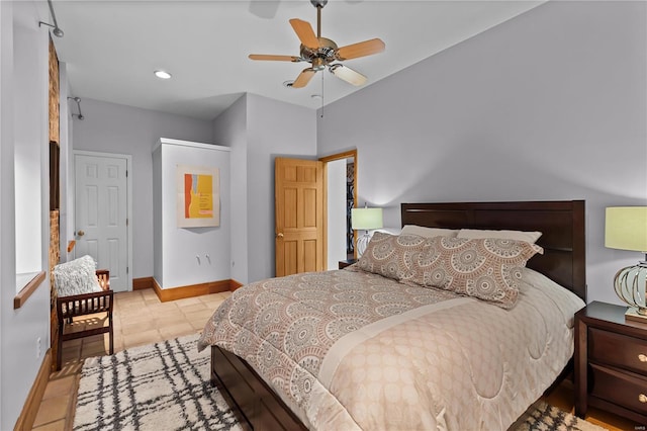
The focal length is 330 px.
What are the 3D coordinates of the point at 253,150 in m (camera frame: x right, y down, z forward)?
(-0.96, -0.89, 4.44)

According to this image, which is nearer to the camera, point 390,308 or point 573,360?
point 390,308

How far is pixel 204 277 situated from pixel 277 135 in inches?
91.5

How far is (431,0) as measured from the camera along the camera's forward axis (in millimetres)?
2455

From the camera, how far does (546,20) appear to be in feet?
8.07

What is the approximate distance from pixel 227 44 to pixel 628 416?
3961mm

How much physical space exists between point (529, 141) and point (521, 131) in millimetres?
109

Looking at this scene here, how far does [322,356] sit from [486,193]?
2232mm

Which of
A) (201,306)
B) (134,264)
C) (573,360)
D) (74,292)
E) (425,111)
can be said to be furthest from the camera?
(134,264)

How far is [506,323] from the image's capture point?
1.65m

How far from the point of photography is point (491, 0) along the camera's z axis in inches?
96.3

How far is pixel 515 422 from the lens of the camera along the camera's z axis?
1597 millimetres

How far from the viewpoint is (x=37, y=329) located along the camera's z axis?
7.10 ft

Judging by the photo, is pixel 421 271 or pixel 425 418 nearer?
pixel 425 418

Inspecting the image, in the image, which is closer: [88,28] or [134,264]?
[88,28]

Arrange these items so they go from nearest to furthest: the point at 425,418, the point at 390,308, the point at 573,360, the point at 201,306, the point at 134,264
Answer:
the point at 425,418 → the point at 390,308 → the point at 573,360 → the point at 201,306 → the point at 134,264

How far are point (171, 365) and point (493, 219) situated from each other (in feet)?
9.48

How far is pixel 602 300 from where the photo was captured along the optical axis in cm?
223

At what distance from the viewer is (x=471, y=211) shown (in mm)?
2871

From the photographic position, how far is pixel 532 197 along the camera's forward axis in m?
2.56

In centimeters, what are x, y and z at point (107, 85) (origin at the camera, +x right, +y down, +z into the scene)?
(-273, -164, 411)

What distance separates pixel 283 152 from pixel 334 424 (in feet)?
13.0

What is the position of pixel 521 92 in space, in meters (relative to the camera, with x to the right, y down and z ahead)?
(1.59, -0.99, 2.62)
